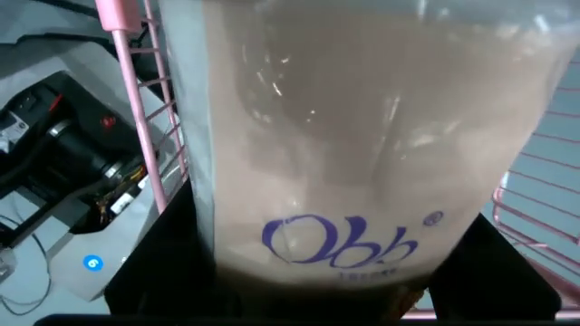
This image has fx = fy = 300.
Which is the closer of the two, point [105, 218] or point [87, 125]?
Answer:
point [87, 125]
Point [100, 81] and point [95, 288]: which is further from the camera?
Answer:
point [95, 288]
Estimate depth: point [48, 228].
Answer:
90.4 centimetres
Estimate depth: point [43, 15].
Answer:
69.6 centimetres
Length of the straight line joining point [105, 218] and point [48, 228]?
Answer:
27.7 centimetres
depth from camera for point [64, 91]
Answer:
63.9 centimetres
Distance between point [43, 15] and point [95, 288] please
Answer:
69.2 centimetres
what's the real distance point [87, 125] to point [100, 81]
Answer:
11.6 centimetres
